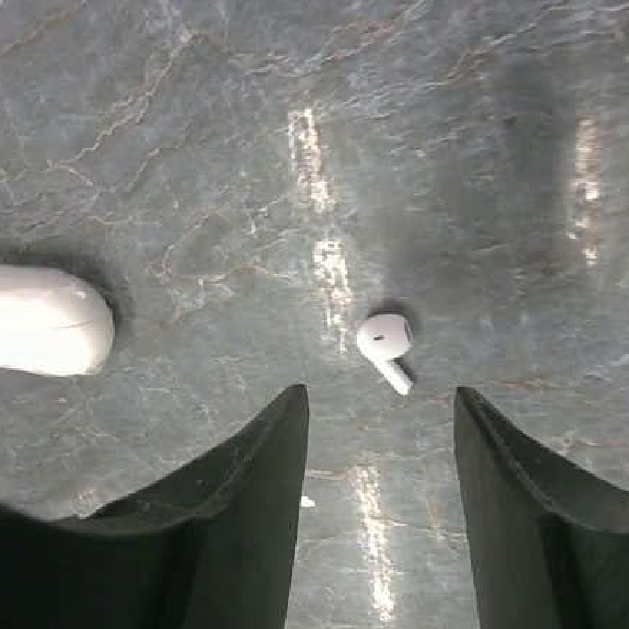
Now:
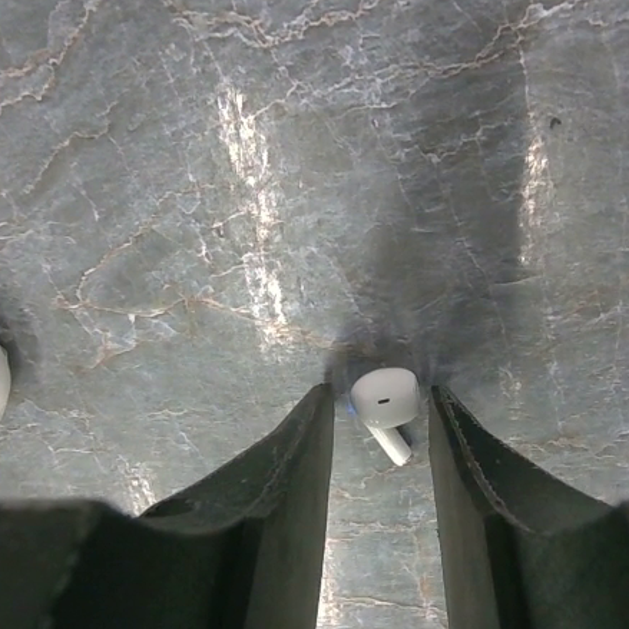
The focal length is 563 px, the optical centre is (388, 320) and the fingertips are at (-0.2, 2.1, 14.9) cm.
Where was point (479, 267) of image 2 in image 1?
[459, 237]
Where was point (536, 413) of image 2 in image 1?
[514, 357]
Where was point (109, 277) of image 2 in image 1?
[185, 251]
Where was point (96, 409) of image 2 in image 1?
[175, 355]
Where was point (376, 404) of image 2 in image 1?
[373, 340]
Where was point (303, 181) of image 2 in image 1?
[323, 174]
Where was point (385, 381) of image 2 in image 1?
[381, 323]
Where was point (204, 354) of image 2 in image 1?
[254, 310]
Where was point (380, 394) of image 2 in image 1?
[376, 332]
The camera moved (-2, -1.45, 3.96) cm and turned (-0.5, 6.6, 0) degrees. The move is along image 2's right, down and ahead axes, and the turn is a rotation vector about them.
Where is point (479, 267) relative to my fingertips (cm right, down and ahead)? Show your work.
Match in image 1: (459, 237)
Lens distortion: small
Without the rotation = (459, 237) rotated by (0.5, -6.6, 0) degrees = (394, 233)
Disparity in x = 394 - 479 = -85 px
Pixels from centre = 394 - 388 = 6 px
Depth = (focal length × move right - pixels from centre × move ahead) / disparity = (563 × (-2) - 6 × 3.96) / (-85) = (-1126 - 23.76) / (-85) = -1149.76 / (-85) = 13.5 cm
Right of the camera = (x - centre x) × depth / focal length = (479 - 388) × 13.5 / 563 = 2.2 cm
Down from the camera = (y - centre y) × depth / focal length = (267 - 320) × 13.5 / 563 = -1.3 cm
Offset = (right, down, depth) - fingertips = (2.2, -1.3, 13.5) - (-0.2, 2.1, 14.9) = (2.4, -3.4, -1.4) cm
Between the fingers? no
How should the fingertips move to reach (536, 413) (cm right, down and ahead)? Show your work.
Match in image 1: (514, 357)
Lens distortion: small
Without the rotation = (514, 357) rotated by (0.5, -6.6, 0) degrees = (447, 351)
Disparity in x = 447 - 536 = -89 px
Pixels from centre = 447 - 388 = 59 px
Depth = (focal length × move right - pixels from centre × move ahead) / disparity = (563 × (-2) - 59 × 3.96) / (-89) = (-1126 - 233.64) / (-89) = -1359.64 / (-89) = 15.3 cm
Right of the camera = (x - centre x) × depth / focal length = (536 - 388) × 15.3 / 563 = 4.0 cm
Down from the camera = (y - centre y) × depth / focal length = (413 - 320) × 15.3 / 563 = 2.5 cm
Offset = (right, down, depth) - fingertips = (4.0, 2.5, 15.3) - (-0.2, 2.1, 14.9) = (4.2, 0.4, 0.4) cm
Between the fingers? maybe
